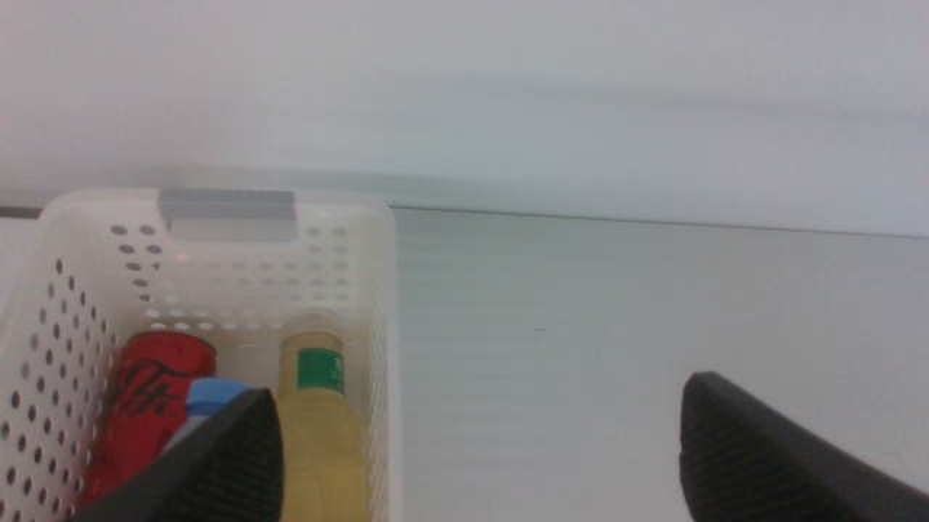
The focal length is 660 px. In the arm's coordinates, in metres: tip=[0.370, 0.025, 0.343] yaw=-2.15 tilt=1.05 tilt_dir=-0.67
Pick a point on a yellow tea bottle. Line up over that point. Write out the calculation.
Yellow tea bottle: pixel (322, 441)
Going straight down, the gripper lands: below the image
Offset right in the image ≈ -0.048 m
Offset up in the image ≈ 0.100 m
Image right, in the arm's axes = (cos(yaw), sin(yaw)) = (cos(-2.15), sin(-2.15)) = (-0.547, -0.837)
Image up, in the arm's axes = (-sin(yaw), cos(yaw)) = (0.837, -0.547)
Move = offset right × image right + offset up × image up = -0.048 × (-0.547, -0.837) + 0.100 × (0.837, -0.547) = (0.110, -0.015) m
New position = tip + move = (0.370, 0.025) + (0.110, -0.015) = (0.480, 0.010) m
Length of the move = √(0.110² + (-0.015)²) = 0.111 m
Lined up before the move (within 0.02 m)? 0.111 ≥ 0.02, so no
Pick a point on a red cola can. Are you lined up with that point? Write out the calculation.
Red cola can: pixel (153, 395)
Going straight down, the gripper lands: below the image
Offset right in the image ≈ -0.151 m
Offset up in the image ≈ 0.134 m
Image right, in the arm's axes = (cos(yaw), sin(yaw)) = (cos(-2.15), sin(-2.15)) = (-0.547, -0.837)
Image up, in the arm's axes = (-sin(yaw), cos(yaw)) = (0.837, -0.547)
Move = offset right × image right + offset up × image up = -0.151 × (-0.547, -0.837) + 0.134 × (0.837, -0.547) = (0.195, 0.053) m
New position = tip + move = (0.370, 0.025) + (0.195, 0.053) = (0.565, 0.078) m
Length of the move = √(0.195² + 0.053²) = 0.202 m
Lined up (within 0.02 m)? 0.202 ≥ 0.02, so no
